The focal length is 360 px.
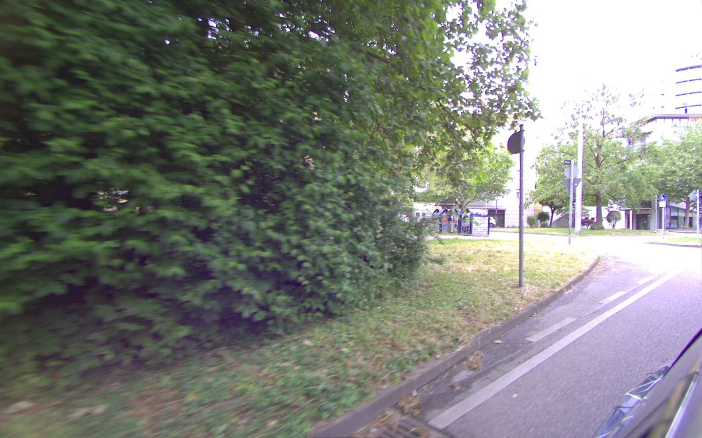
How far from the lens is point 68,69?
6.93ft

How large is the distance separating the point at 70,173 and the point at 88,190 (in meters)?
0.17

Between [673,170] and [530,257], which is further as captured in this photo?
[673,170]

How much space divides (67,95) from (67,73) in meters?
0.27

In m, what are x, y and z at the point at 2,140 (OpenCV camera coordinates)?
(-2.13, -0.44, 2.25)

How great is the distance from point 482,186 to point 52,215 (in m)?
48.3

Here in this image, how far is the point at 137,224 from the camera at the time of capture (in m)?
2.54

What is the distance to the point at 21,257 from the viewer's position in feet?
7.02

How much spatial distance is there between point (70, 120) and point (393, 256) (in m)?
4.95

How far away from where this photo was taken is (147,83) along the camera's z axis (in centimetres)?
235

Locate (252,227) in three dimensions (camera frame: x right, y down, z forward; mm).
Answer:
(-911, 123, 3518)

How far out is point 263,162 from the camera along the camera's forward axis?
10.1 ft

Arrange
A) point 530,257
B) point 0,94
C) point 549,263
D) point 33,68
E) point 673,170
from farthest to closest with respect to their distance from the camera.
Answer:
point 673,170 → point 530,257 → point 549,263 → point 33,68 → point 0,94

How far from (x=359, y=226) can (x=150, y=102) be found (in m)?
2.98

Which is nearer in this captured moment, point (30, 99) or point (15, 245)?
point (30, 99)

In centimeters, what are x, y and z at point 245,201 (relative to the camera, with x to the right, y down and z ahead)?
(-107, -14, 386)

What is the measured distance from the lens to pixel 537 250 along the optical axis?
42.4ft

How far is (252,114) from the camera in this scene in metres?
3.37

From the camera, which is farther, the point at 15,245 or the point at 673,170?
the point at 673,170

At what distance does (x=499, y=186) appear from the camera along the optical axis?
5048cm

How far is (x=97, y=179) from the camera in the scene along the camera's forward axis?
2.33 m

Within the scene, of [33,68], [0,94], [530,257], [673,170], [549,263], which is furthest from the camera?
[673,170]

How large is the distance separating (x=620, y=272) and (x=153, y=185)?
1140cm
